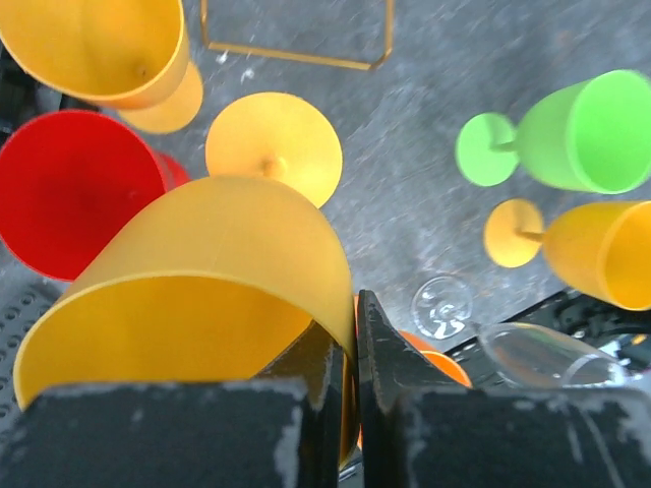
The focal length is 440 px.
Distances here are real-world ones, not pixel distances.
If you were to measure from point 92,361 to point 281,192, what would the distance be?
73 mm

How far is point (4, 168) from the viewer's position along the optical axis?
0.226m

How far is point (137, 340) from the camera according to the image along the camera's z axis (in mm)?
145

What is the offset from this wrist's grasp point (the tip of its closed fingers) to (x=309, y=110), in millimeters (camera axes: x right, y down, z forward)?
(-18, -89, 82)

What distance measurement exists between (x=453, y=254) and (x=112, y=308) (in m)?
0.375

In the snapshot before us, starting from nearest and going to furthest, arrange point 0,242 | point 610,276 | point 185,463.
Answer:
point 185,463, point 610,276, point 0,242

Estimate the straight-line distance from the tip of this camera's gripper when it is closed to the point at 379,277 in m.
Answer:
0.297

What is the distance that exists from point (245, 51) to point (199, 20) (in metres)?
0.043

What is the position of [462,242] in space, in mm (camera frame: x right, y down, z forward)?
(146, -2, 456)

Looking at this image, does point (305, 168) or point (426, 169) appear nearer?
point (305, 168)

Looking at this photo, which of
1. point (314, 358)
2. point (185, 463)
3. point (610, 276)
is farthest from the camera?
point (610, 276)

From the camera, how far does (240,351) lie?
161 mm

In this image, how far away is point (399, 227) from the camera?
44.0cm

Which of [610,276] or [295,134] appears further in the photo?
[610,276]

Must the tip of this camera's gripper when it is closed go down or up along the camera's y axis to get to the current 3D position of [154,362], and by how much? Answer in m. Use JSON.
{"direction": "down", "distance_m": 0.019}

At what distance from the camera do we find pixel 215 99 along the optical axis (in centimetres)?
39.1

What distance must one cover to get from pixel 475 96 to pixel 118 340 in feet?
1.350

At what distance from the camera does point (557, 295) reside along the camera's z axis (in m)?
0.490

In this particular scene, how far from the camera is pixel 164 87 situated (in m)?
0.252

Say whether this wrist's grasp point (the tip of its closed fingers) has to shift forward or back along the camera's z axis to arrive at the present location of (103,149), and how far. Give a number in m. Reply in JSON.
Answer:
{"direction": "forward", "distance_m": 0.106}

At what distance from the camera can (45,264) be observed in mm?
237

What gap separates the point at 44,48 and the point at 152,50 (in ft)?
0.264

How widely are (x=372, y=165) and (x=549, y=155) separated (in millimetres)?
168

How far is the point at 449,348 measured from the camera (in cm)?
46.8

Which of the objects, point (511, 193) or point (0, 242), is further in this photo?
point (511, 193)

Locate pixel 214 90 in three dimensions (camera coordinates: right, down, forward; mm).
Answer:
(-96, -133, 390)

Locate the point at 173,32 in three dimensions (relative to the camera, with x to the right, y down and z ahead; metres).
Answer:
(-0.087, -0.122, 0.259)
